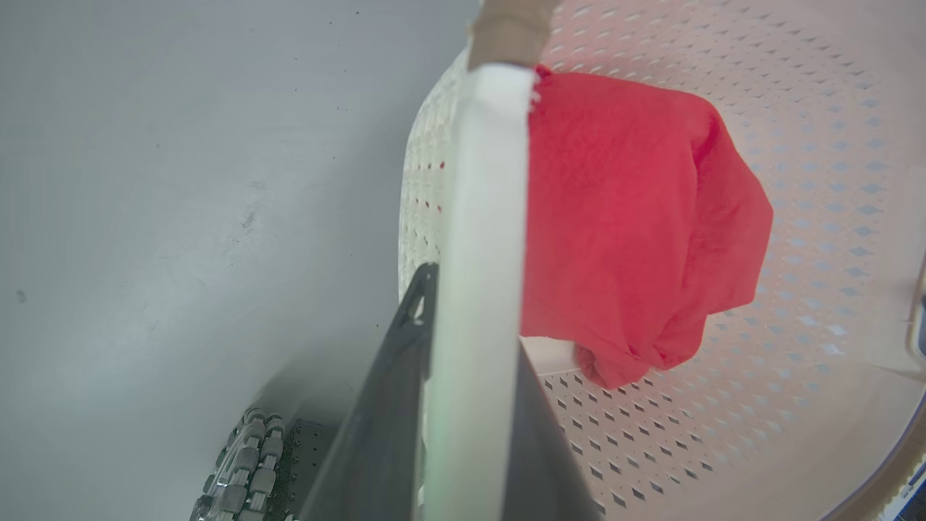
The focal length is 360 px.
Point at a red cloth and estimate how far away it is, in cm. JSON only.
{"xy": [651, 208], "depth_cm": 19.0}
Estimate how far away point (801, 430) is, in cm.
22.8
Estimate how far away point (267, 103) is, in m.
0.212
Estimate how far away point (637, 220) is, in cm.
19.1
